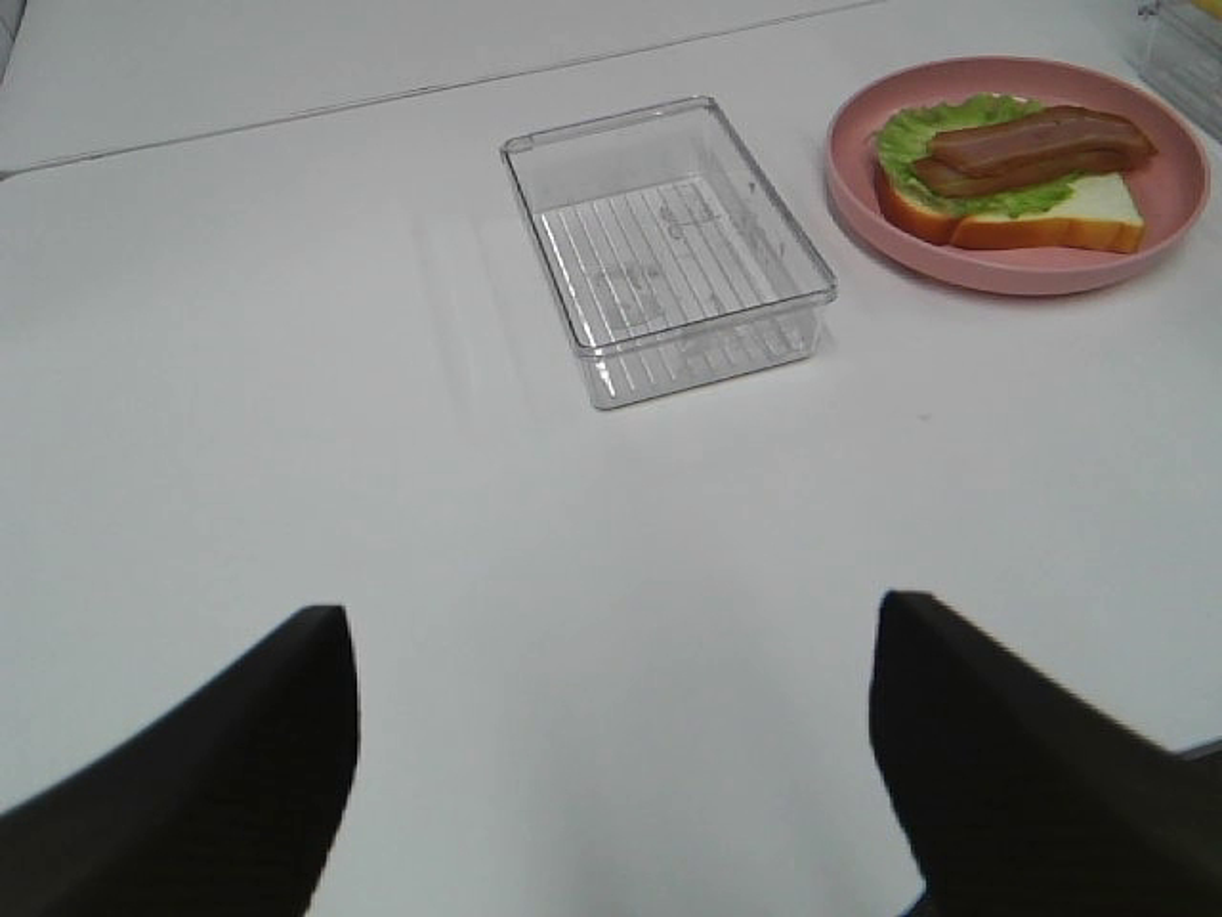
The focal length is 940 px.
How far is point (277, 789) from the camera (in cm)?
9.5
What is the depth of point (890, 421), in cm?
46.1
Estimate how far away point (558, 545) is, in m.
0.426
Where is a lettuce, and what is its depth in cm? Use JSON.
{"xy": [905, 134], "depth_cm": 56.9}
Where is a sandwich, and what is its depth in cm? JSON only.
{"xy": [990, 170], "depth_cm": 52.7}
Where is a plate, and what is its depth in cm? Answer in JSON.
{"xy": [1169, 186], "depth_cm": 54.2}
